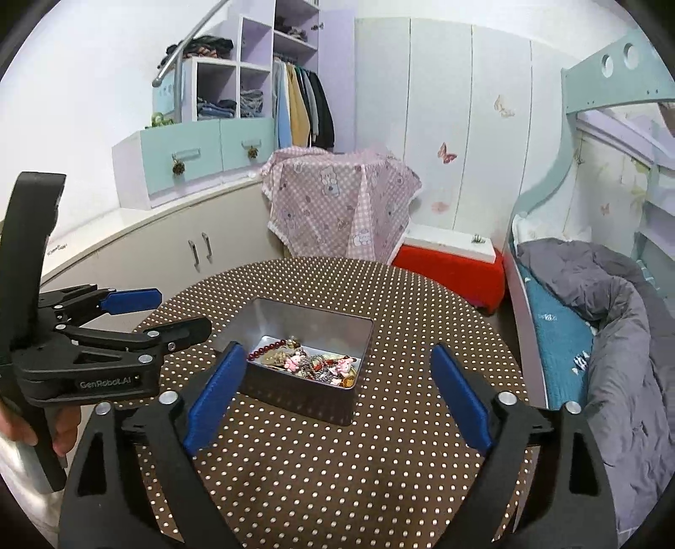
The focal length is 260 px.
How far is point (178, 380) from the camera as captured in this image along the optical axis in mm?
253

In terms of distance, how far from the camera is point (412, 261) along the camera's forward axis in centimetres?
143.5

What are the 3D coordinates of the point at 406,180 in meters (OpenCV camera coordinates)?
(0.386, -0.525, 1.342)

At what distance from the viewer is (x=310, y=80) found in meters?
1.203

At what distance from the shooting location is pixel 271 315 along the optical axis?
0.303 metres

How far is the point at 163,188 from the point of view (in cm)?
74.7

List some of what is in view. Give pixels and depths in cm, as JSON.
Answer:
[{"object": "tin", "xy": [304, 397], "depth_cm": 20.9}]

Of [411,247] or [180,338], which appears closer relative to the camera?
[180,338]

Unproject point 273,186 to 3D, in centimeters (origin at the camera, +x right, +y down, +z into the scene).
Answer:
(-28.5, -40.2, 111.0)

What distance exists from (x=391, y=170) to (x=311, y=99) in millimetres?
638

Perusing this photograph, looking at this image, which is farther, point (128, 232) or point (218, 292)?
point (128, 232)

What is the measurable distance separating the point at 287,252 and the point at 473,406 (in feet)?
4.342

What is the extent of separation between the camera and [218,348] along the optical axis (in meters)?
0.224

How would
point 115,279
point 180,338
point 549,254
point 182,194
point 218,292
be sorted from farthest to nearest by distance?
point 549,254
point 182,194
point 115,279
point 218,292
point 180,338

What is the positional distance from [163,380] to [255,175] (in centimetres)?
102.0

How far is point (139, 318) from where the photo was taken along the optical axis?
2.212 ft

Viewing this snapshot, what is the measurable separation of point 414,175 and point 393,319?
127.2 centimetres

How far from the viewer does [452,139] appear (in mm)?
1318
